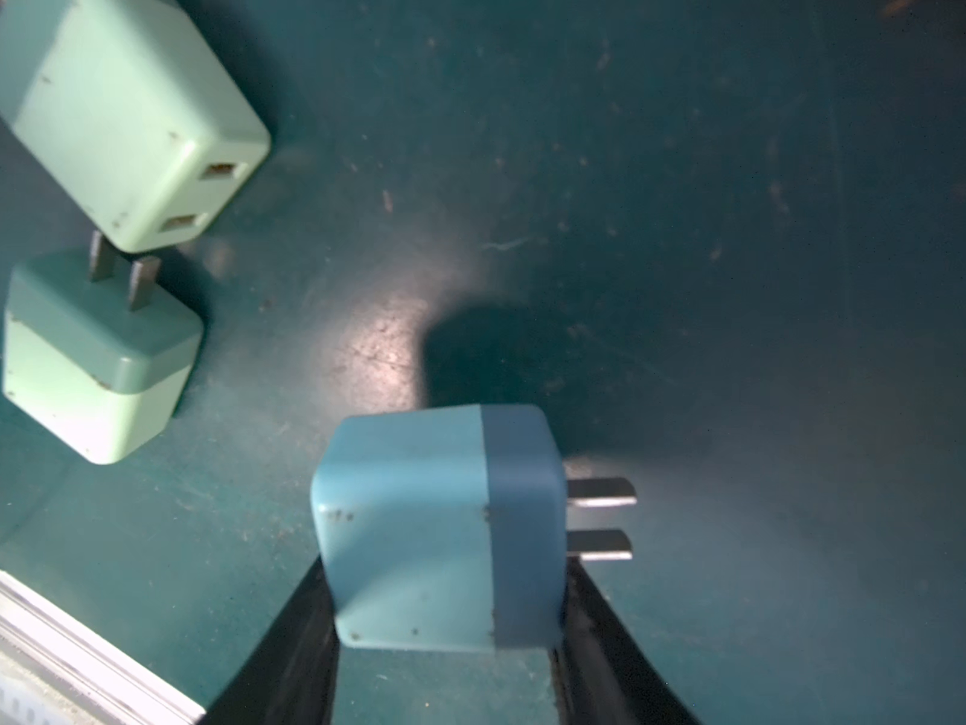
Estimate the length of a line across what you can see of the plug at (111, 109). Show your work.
Real size ≈ 4.4 cm
Endpoints: (47, 169), (197, 32)
Size in pixels = √((197 - 47)² + (169 - 32)²) = 203 px
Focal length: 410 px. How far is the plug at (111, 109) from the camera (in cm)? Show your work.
Depth = focal length × real size / size in pixels = 410 × 4.4 / 203 = 8.9 cm
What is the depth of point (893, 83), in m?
0.07
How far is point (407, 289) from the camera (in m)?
0.11
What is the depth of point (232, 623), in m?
0.17
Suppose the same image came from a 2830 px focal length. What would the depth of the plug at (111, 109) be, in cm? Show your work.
Depth = focal length × real size / size in pixels = 2830 × 4.4 / 203 = 61.3 cm
